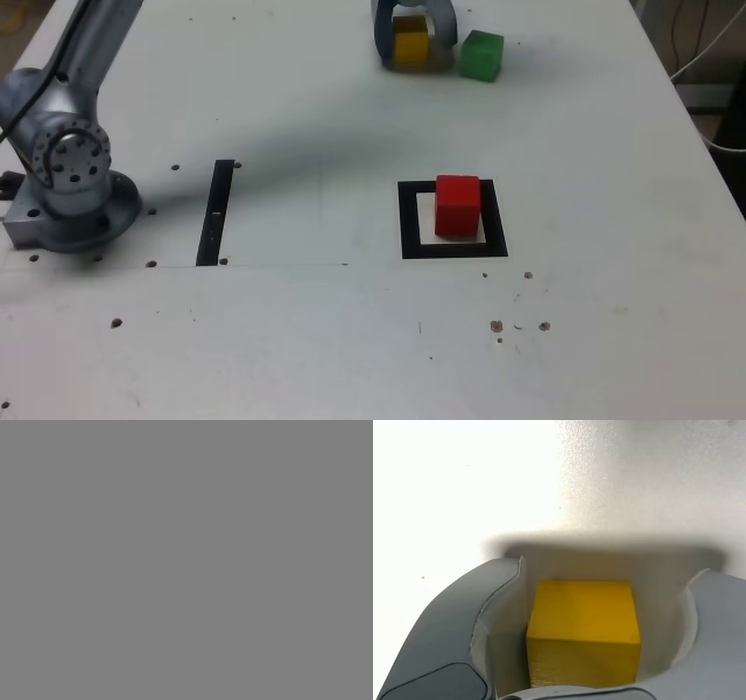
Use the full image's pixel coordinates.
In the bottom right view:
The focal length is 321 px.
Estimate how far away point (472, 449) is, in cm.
11.9
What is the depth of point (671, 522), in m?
0.12
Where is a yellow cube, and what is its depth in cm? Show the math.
Location: (583, 630)
Edge pixels: (527, 634), (640, 634)
Apparent size = 640 - 527 = 113 px
Actual size ≈ 4.0 cm
Distance = focal length * actual size / apparent size = 321 * 4.0 / 113 = 11.4 cm
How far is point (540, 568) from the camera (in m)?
0.14
